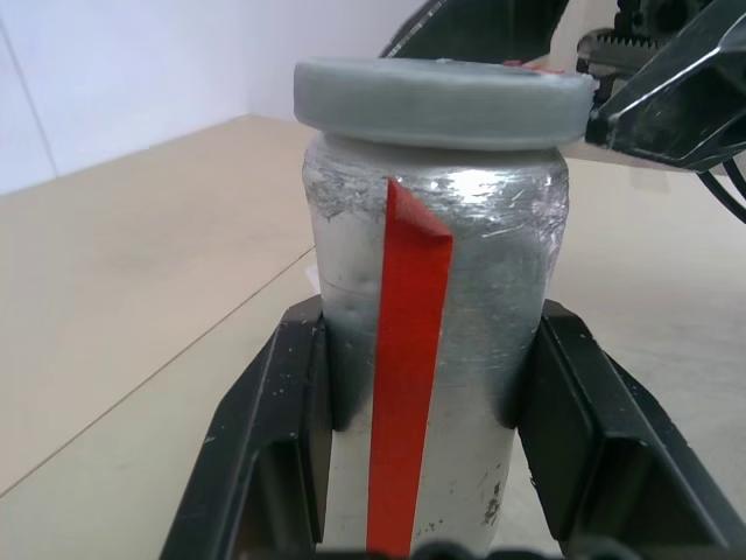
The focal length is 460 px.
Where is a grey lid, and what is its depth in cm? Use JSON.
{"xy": [434, 104], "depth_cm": 5.7}
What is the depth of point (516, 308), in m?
0.068
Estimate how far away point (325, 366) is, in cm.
7.8
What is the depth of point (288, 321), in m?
0.079
